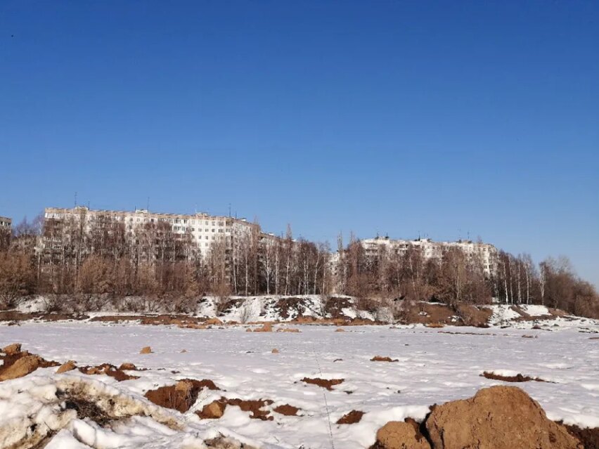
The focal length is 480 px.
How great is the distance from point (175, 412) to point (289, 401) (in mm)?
2453

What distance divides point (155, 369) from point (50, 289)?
5538 cm

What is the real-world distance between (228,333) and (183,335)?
318 cm

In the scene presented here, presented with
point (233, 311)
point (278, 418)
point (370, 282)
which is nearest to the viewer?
point (278, 418)

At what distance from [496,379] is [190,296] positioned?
53.8 metres

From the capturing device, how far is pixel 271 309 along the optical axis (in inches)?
2441

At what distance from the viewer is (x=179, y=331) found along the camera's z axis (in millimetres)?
33823

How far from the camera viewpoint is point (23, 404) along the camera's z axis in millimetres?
9296

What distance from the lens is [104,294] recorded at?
62.4 m

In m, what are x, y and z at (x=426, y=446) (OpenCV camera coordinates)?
(2.09, 3.66, 7.85)

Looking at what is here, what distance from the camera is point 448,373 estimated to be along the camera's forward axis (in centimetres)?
1399

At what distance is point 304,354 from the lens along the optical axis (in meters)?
18.5

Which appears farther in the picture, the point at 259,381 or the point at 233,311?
the point at 233,311

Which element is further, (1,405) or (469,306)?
(469,306)

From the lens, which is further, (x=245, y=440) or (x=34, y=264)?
(x=34, y=264)

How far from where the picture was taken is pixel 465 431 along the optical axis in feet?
24.7

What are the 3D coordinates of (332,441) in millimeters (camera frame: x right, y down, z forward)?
(581, 3778, 8298)

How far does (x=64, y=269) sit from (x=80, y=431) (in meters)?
70.9

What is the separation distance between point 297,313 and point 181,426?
52602 mm

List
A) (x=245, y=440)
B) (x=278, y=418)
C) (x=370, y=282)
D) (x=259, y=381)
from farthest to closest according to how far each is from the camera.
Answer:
(x=370, y=282)
(x=259, y=381)
(x=278, y=418)
(x=245, y=440)

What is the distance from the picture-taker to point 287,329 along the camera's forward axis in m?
36.4

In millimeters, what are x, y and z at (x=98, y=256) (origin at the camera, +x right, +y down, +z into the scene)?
(-32366, 5142, 77416)

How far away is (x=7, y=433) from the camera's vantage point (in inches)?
333
